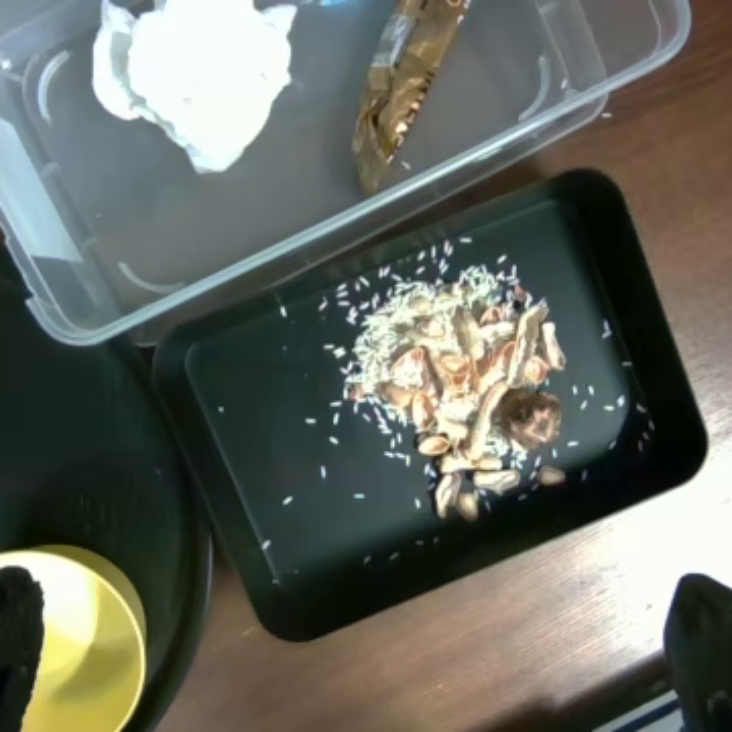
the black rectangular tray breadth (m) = 0.193
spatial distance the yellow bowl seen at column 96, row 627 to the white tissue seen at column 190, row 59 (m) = 0.319
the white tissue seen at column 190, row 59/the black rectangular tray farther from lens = black rectangular tray
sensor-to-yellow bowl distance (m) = 0.389
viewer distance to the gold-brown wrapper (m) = 0.355
